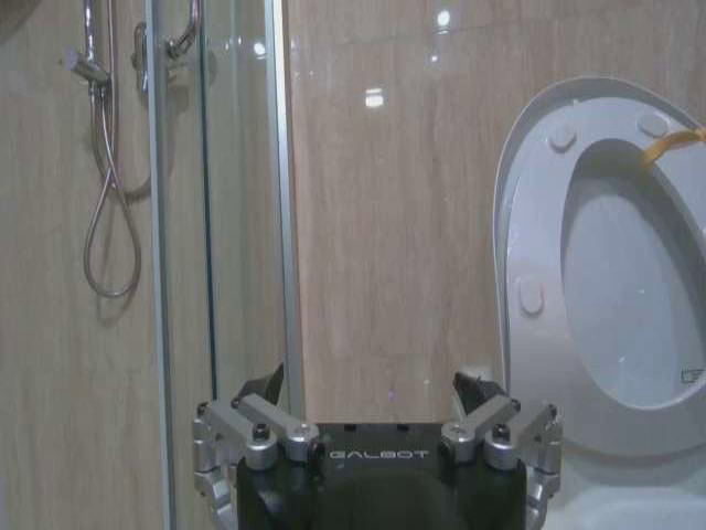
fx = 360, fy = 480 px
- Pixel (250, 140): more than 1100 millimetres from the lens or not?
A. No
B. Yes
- A
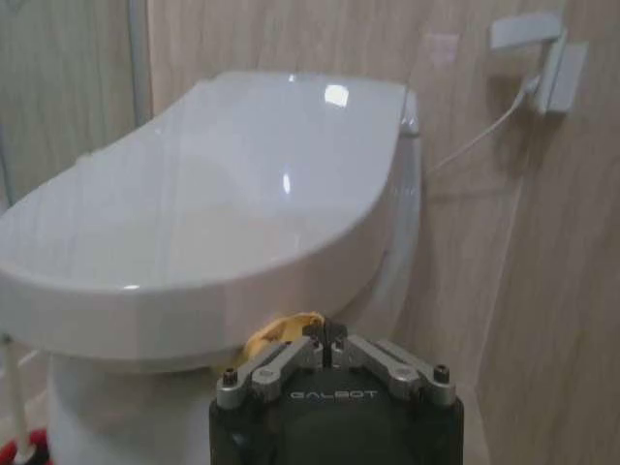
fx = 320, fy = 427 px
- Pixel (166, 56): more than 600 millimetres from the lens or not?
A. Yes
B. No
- A
